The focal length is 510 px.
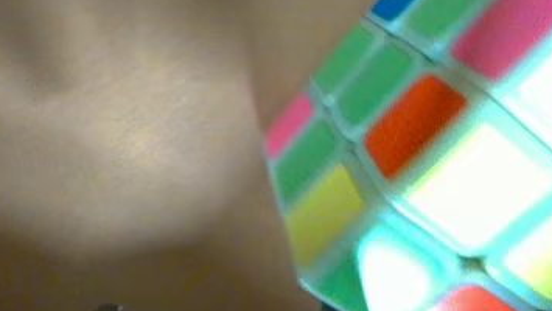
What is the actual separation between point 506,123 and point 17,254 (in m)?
0.124

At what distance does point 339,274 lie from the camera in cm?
9.3

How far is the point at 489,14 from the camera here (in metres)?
0.090

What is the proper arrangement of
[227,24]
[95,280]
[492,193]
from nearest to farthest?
[492,193] < [227,24] < [95,280]

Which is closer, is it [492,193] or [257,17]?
[492,193]

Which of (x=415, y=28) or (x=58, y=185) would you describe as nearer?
(x=415, y=28)

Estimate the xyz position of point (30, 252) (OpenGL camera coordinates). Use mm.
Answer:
(-69, -28, -135)

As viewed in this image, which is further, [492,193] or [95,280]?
[95,280]

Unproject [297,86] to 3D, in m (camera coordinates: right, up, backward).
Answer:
(0.005, 0.017, -0.123)

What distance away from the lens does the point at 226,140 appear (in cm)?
12.7

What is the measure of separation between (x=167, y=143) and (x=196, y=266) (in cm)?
3.9

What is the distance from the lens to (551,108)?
3.14 inches

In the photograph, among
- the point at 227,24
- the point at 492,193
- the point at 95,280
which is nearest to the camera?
the point at 492,193

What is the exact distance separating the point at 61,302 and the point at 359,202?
3.91 inches

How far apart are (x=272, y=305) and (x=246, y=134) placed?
0.056m

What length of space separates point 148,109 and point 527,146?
0.262ft

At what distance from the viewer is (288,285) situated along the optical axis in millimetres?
149

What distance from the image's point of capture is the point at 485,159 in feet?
0.274

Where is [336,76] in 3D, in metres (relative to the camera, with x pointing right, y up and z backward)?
(0.013, 0.018, -0.116)

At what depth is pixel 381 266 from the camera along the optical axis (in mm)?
90

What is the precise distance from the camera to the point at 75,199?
129 mm

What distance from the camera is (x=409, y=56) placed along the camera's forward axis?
0.329 ft

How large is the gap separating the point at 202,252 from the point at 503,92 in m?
0.089
